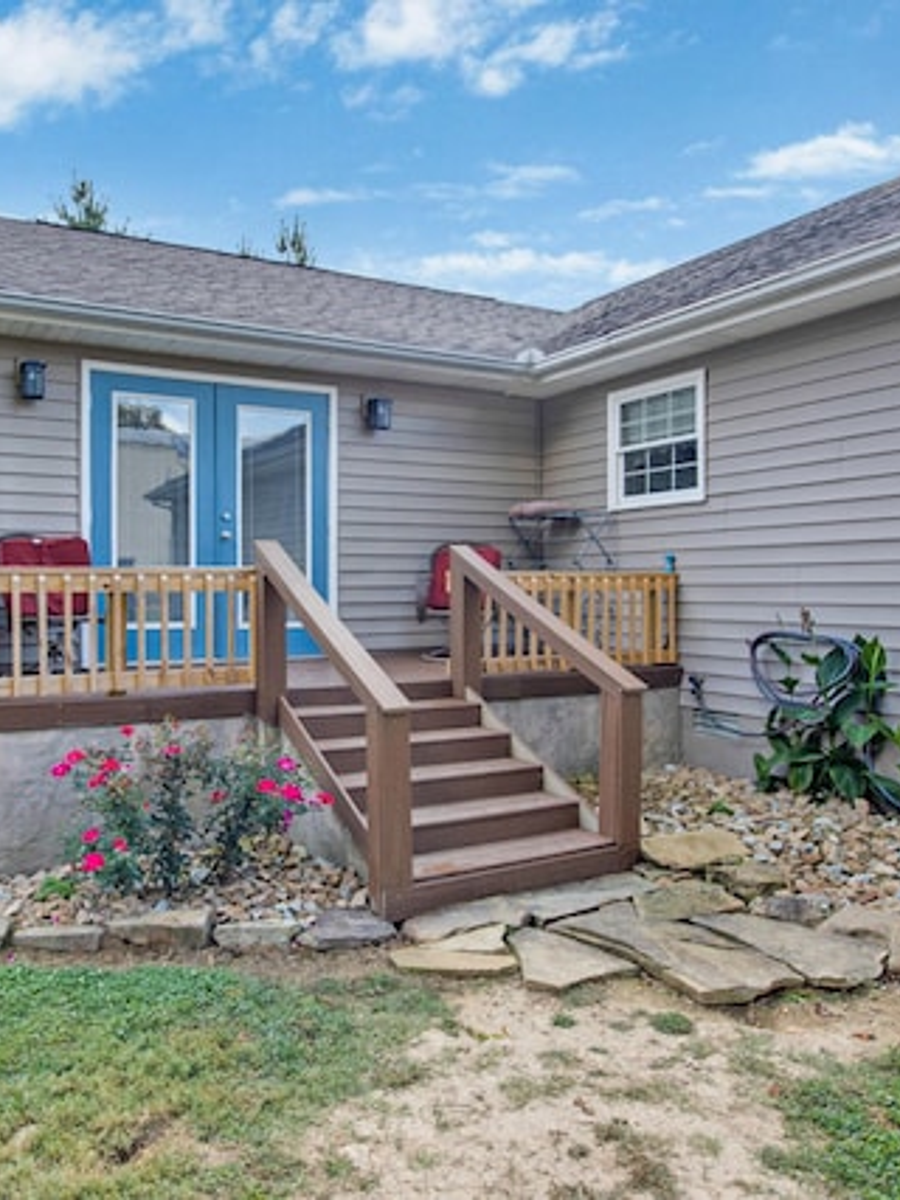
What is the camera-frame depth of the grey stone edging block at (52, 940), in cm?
344.9
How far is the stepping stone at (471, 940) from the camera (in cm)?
339.0
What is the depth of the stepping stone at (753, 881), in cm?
397.3
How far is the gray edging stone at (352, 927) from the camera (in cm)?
347.3
